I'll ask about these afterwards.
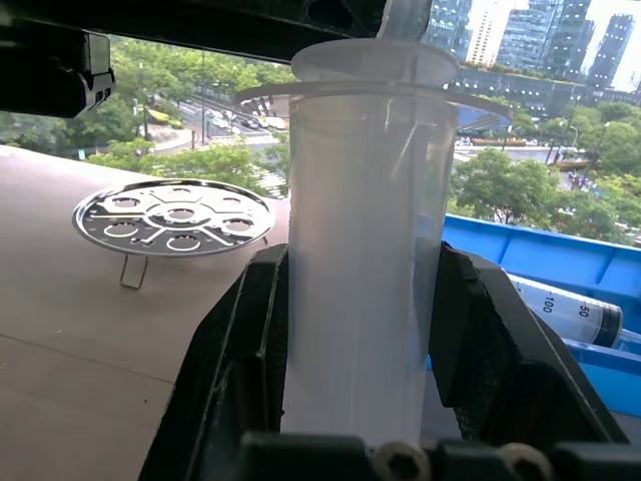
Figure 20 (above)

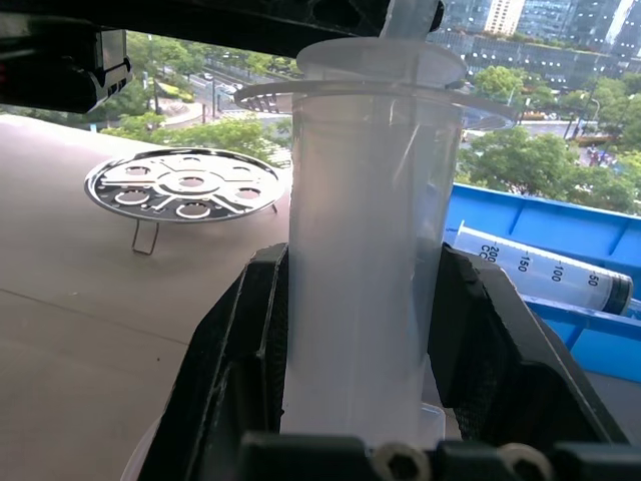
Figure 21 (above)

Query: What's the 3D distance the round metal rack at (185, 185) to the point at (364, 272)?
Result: 38.0 cm.
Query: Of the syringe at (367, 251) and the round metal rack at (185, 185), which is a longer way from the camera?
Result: The round metal rack.
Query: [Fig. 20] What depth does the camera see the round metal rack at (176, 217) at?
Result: 42.2 cm.
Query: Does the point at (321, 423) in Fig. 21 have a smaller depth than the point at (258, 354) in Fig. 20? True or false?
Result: False.
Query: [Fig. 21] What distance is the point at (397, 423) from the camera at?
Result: 9.2 cm.
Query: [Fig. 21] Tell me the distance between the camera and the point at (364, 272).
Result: 8.1 cm.
